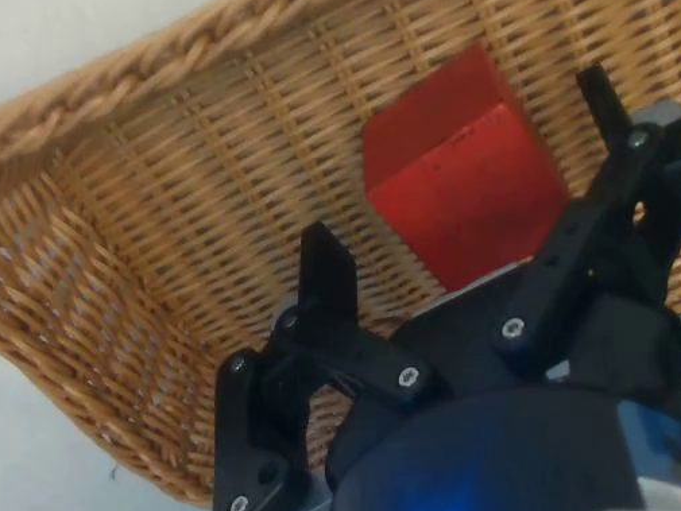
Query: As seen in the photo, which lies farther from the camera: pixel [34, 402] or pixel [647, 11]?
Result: pixel [34, 402]
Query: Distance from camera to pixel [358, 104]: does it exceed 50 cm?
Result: nope
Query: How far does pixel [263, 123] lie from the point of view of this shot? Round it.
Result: ~29 cm
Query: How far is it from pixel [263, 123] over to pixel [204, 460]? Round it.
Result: ~14 cm
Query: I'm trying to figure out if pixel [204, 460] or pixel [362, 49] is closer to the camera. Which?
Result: pixel [362, 49]
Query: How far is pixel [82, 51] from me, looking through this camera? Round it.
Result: ~29 cm
